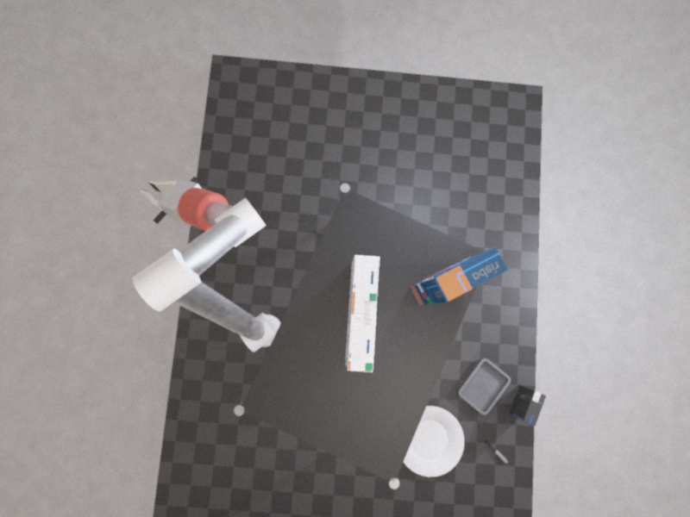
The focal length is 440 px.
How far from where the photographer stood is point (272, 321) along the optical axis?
1038 millimetres

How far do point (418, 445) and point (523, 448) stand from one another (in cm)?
25.5

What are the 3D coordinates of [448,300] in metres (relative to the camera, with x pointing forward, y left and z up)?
(0.586, -0.138, -0.056)

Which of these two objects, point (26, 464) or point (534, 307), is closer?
point (534, 307)

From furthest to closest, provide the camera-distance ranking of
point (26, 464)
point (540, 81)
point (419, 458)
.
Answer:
point (540, 81) → point (26, 464) → point (419, 458)

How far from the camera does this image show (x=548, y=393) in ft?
5.871

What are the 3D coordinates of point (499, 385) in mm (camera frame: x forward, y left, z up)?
(1069, -377, -310)

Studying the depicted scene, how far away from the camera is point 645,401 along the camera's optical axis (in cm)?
179.9

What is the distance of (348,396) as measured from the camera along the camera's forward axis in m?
0.746

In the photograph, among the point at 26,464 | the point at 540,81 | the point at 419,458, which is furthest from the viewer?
the point at 540,81

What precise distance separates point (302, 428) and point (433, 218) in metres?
0.620

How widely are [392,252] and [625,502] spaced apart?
5.649ft

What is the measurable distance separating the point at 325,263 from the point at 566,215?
1499mm

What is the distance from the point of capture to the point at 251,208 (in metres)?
0.712

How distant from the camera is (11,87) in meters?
1.872

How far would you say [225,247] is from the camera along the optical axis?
2.179 ft

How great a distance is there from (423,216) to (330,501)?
0.718 meters

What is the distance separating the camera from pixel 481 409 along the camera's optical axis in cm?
106.0

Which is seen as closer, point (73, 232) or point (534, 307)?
point (534, 307)

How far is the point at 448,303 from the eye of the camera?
30.42 inches

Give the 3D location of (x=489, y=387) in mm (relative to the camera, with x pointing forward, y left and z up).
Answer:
(1068, -351, -314)

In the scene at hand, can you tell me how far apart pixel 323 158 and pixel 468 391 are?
0.685 metres
